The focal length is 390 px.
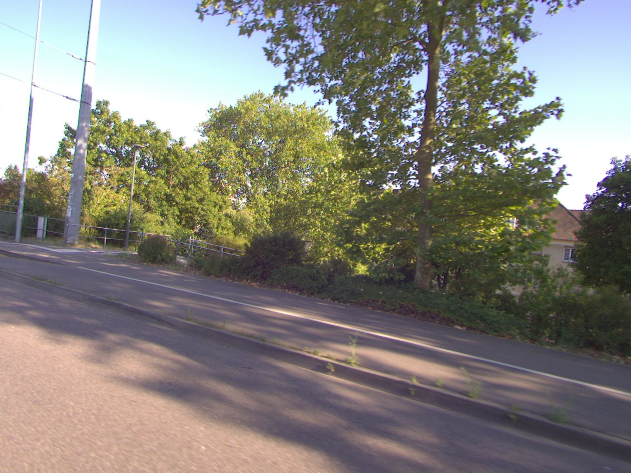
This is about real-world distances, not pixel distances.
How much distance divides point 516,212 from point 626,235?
75.7 ft

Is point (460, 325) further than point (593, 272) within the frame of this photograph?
No

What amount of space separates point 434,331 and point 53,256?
11.5m

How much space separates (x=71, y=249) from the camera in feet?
47.4

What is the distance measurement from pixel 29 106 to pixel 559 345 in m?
19.9

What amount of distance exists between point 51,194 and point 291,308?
1517cm

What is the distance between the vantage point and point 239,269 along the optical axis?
11.0 m

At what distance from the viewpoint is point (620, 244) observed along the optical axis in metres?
27.3

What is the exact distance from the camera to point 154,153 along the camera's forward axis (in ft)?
98.5

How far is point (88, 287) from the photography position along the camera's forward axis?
775 cm

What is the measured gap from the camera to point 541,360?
6.15 m

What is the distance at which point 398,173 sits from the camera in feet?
36.1

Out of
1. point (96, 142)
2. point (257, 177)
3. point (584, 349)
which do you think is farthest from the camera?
point (257, 177)

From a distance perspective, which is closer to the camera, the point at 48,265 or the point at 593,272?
the point at 48,265

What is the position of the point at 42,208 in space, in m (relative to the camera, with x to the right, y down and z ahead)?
(-12.23, -1.21, 16.85)

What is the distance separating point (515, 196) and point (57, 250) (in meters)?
14.4

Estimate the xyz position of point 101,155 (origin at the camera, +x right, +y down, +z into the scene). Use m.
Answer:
(-13.54, -4.93, 24.04)

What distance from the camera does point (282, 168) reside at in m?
42.3

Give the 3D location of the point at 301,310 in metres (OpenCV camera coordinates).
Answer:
(-0.30, 1.42, 7.77)

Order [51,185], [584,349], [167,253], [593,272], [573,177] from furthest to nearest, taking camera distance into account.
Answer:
1. [593,272]
2. [51,185]
3. [167,253]
4. [573,177]
5. [584,349]

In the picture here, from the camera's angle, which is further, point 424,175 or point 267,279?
point 267,279

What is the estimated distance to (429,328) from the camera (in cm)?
746

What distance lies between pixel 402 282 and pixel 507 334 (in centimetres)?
248
